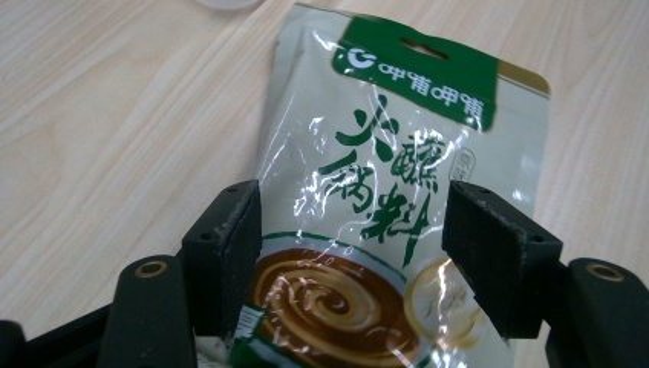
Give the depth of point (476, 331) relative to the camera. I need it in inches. 3.8in.
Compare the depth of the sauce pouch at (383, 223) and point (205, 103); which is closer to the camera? The sauce pouch at (383, 223).
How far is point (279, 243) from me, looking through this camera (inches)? 3.9in.
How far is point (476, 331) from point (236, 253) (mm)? 73mm.
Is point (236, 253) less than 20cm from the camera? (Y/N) Y.
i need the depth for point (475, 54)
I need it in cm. 15.5cm.
